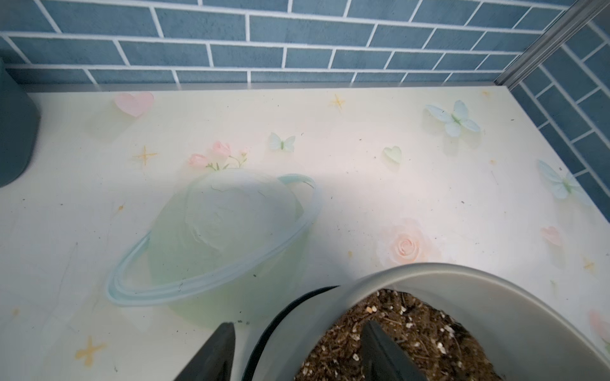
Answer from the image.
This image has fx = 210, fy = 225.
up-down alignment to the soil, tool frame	Down by 5 in
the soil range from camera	8 in
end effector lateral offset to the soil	Right by 5 in
